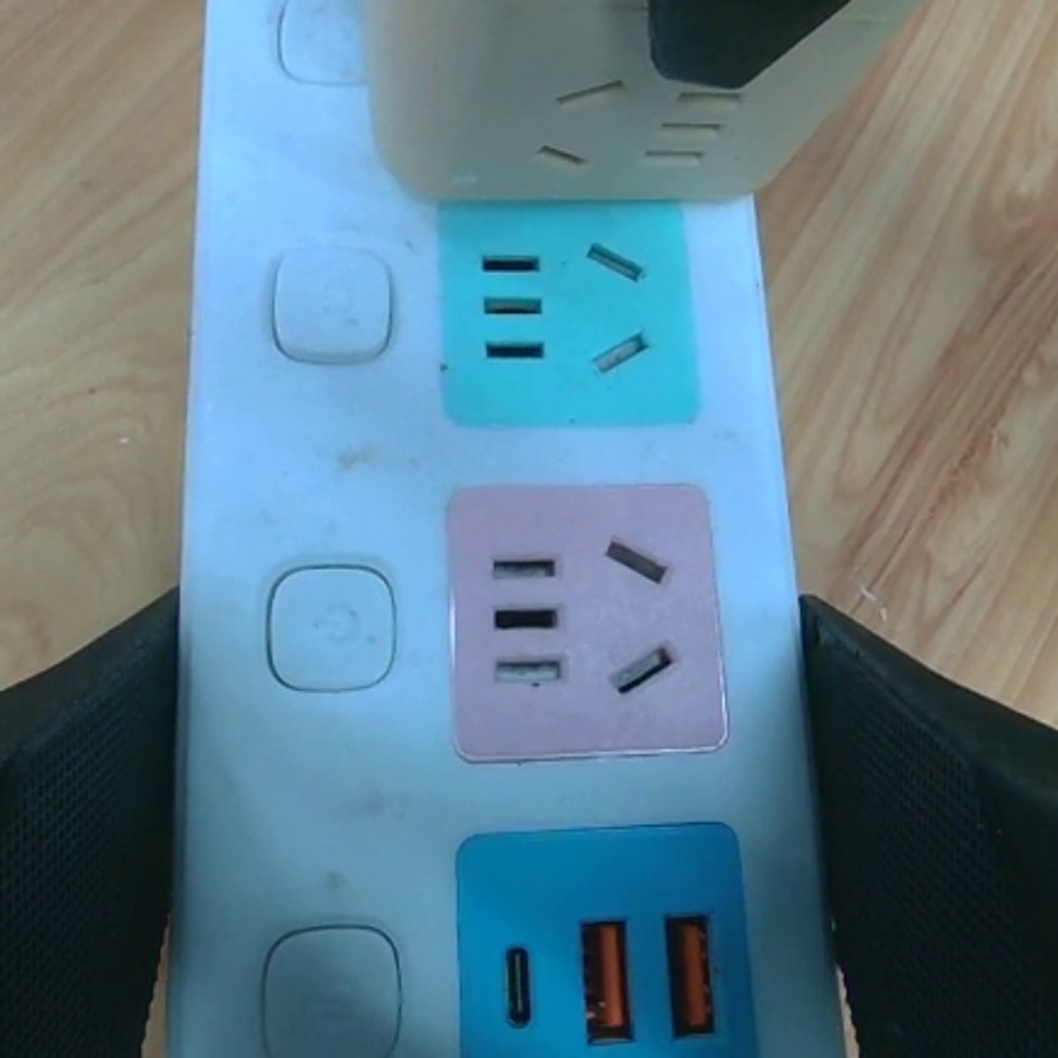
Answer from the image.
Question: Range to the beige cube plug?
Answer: about 0.121m

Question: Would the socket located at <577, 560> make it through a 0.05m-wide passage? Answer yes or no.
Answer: yes

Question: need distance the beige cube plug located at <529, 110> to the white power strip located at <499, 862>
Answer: about 0.087m

